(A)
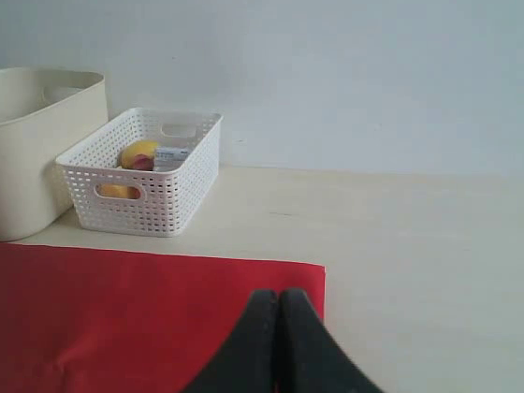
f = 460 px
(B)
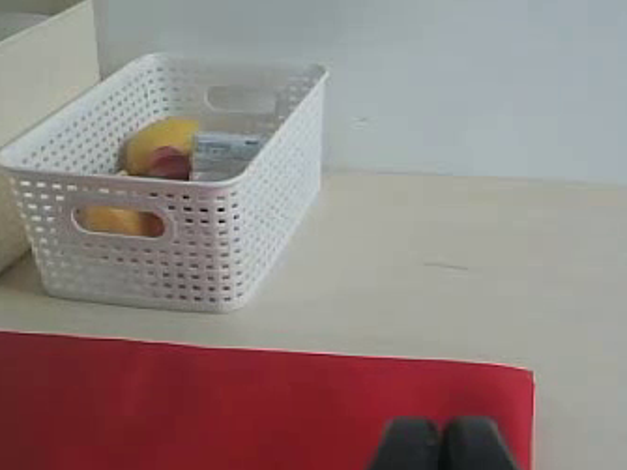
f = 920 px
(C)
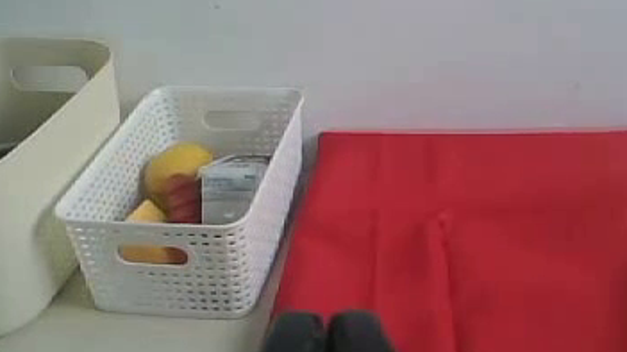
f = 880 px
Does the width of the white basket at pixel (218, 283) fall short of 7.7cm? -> No.
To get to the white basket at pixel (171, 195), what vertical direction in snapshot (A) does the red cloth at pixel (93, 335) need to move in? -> Up.
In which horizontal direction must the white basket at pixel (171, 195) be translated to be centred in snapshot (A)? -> Right.
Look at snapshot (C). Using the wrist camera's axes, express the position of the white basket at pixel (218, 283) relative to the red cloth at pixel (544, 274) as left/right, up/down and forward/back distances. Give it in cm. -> Left 23.5cm; down 0.5cm; back 0.9cm.
